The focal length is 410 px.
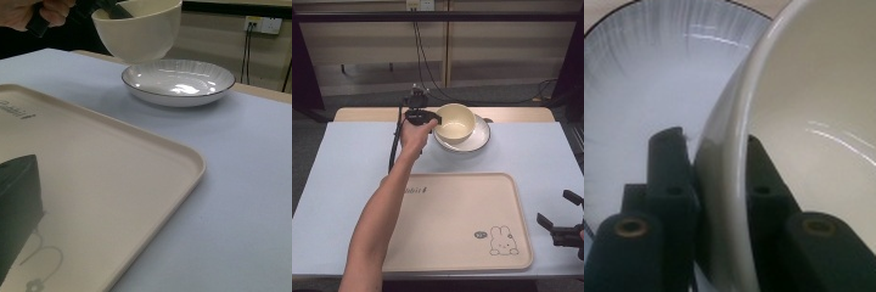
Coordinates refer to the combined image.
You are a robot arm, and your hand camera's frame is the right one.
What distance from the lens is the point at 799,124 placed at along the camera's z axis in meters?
0.145

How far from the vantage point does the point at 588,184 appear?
0.568ft

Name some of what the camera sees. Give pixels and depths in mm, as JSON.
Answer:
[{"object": "striped plate", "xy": [640, 108], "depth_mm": 215}]

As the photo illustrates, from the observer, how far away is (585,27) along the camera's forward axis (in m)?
0.253

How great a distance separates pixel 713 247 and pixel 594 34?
149mm

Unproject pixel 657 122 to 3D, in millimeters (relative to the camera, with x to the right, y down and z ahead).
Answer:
(-40, -13, 218)

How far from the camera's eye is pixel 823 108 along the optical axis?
0.143m

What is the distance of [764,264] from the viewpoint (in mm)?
74

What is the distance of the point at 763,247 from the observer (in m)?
0.075

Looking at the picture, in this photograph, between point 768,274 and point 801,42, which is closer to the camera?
point 768,274

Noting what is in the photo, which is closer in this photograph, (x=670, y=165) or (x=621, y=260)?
(x=621, y=260)

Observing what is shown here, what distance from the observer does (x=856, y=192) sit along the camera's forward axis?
0.145 metres

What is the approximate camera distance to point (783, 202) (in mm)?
76

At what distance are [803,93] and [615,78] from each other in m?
0.110

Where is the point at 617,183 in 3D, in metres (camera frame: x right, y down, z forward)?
(-0.053, 0.018, 0.189)

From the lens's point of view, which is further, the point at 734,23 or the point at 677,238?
the point at 734,23

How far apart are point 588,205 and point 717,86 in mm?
113

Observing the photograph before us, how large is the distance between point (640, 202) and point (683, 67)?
16.6 centimetres
